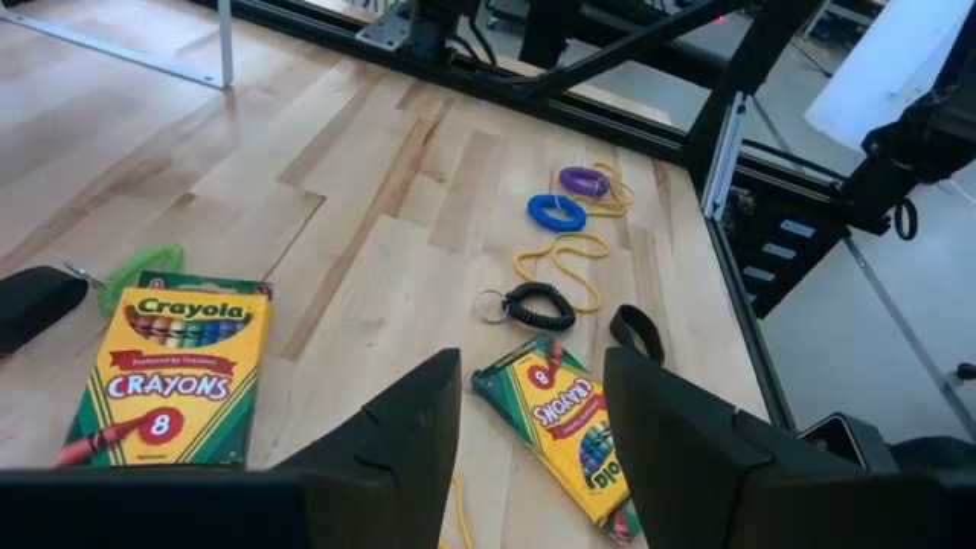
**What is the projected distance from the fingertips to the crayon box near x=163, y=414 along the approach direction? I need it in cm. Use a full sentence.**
The gripper's remaining advance to be level with the crayon box near x=163, y=414 is 9.6 cm.

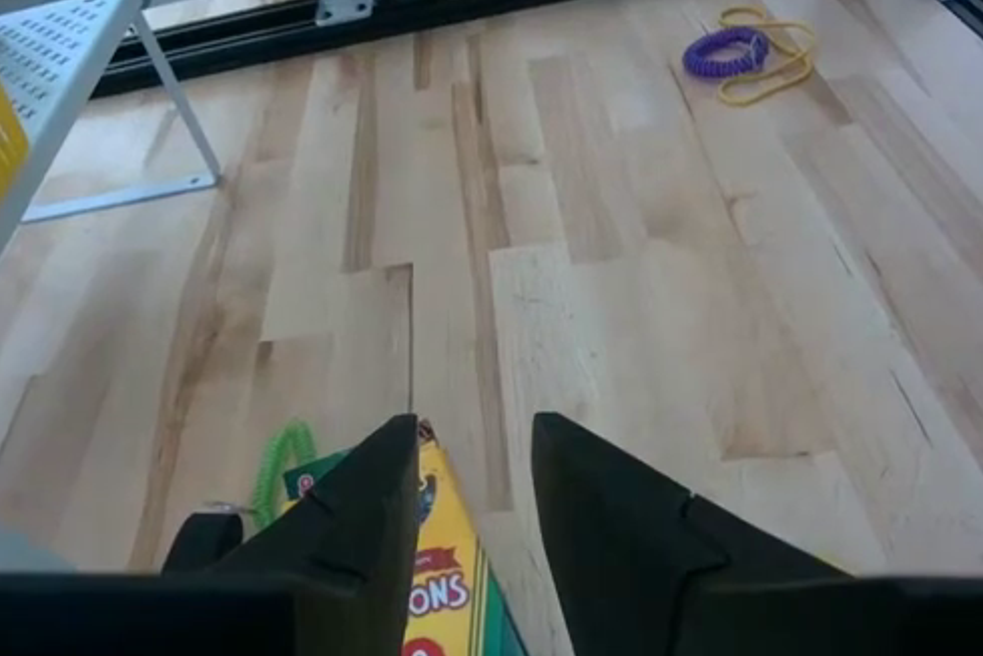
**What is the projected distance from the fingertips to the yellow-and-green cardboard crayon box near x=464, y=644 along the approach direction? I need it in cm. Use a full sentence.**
The gripper's remaining advance to be level with the yellow-and-green cardboard crayon box near x=464, y=644 is 8.2 cm.

